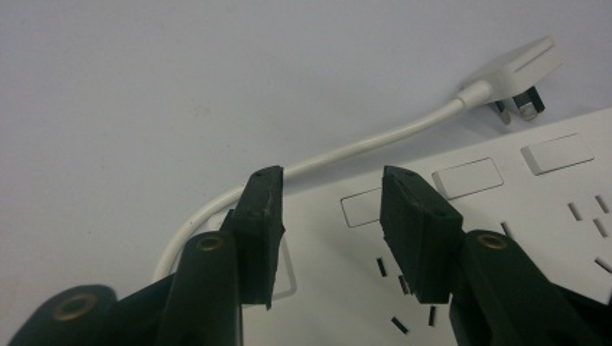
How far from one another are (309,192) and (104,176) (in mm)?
126

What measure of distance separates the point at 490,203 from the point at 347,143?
7.8 cm

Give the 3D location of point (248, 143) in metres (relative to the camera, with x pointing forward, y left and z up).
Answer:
(0.184, 0.033, 0.017)

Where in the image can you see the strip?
(505, 231)

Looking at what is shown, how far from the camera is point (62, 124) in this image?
197 millimetres

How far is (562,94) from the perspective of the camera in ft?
0.593

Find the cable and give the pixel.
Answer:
(361, 147)

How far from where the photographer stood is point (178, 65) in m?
0.206

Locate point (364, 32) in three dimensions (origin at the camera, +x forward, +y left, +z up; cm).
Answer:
(20.5, -3.9, 9.2)

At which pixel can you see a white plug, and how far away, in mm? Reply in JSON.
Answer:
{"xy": [517, 71], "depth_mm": 148}

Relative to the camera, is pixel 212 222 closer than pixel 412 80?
Yes

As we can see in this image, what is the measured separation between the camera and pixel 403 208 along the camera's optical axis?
0.279ft

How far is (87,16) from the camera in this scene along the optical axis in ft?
0.744

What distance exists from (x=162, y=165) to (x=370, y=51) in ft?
0.478

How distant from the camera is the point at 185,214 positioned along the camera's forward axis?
0.172 meters

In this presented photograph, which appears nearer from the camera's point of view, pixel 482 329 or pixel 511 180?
pixel 482 329

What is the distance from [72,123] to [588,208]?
0.281 m

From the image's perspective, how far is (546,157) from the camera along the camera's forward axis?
14.2 centimetres

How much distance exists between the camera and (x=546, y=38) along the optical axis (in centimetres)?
15.1

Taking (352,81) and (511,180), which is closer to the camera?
(511,180)
